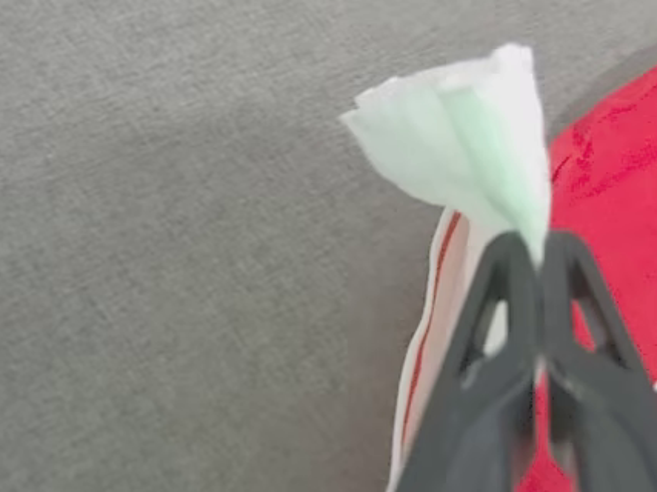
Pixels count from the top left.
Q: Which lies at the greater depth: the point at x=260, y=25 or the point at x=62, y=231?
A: The point at x=260, y=25
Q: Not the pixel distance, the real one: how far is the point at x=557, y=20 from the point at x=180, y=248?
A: 7.4 inches
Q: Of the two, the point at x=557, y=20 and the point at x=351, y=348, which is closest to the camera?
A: The point at x=351, y=348
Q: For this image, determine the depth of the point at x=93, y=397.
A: 9.6 inches
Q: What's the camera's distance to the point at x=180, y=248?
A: 10.6 inches
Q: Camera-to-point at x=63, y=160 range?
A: 10.8 inches
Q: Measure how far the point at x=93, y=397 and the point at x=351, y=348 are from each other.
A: 3.0 inches
